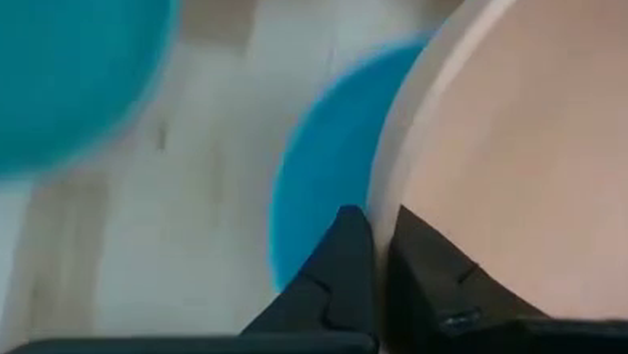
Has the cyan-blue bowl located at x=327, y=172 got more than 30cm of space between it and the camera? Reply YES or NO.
NO
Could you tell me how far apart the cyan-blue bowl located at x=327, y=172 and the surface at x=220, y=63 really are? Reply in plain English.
distance from the cyan-blue bowl located at x=327, y=172 to the surface at x=220, y=63 is roughly 9.2cm
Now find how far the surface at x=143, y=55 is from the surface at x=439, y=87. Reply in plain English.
The 3D distance between the surface at x=439, y=87 and the surface at x=143, y=55 comes to 16.5cm.
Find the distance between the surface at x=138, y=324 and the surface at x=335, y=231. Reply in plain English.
Straight-line distance, the surface at x=138, y=324 to the surface at x=335, y=231: 19.5cm.
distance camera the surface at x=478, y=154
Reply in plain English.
The distance between the lens and the surface at x=478, y=154 is 12.0cm.
